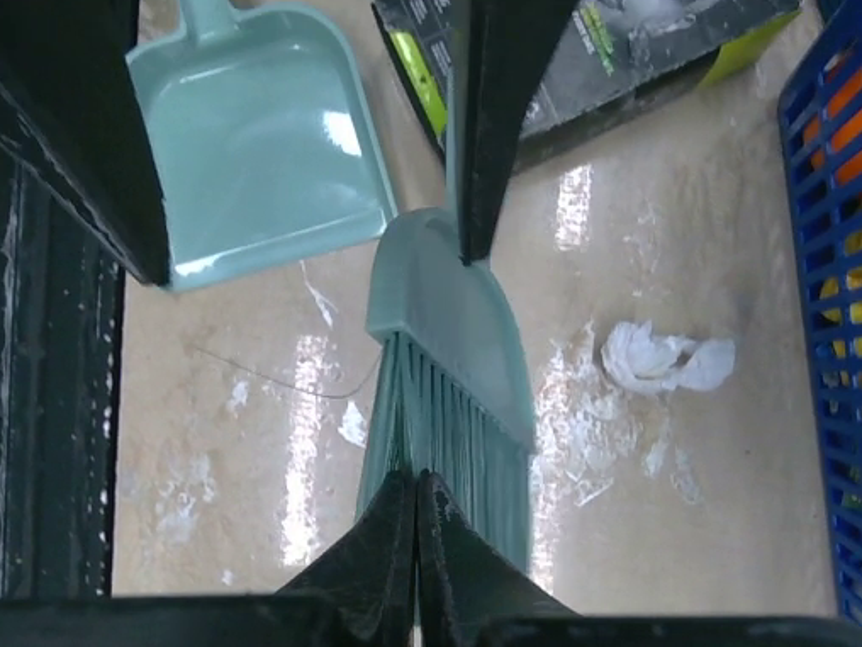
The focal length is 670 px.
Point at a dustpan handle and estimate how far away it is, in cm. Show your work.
Position in the image: (209, 14)
Endpoints: (180, 15), (240, 15)
Size in pixels = 240 - 180 = 60 px
Physical size ≈ 3.2 cm
Distance from the camera = focal length * physical size / size in pixels = 670 * 3.2 / 60 = 35.7 cm
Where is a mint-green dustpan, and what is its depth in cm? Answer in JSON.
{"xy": [268, 158], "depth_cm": 37.9}
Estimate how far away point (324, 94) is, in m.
0.37
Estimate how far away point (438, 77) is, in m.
0.32
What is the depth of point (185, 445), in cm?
39.1
